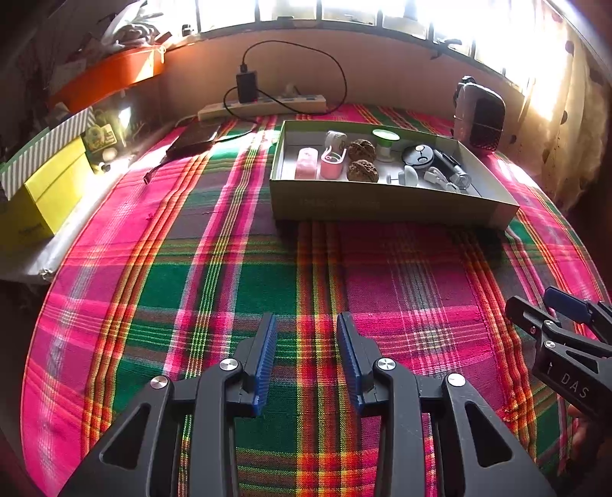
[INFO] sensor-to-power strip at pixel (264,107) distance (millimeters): 374
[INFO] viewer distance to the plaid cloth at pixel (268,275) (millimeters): 149
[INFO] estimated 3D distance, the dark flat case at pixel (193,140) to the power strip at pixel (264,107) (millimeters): 171
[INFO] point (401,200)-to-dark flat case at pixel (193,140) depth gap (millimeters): 115
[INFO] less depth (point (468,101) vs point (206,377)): point (206,377)
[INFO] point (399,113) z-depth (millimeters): 440
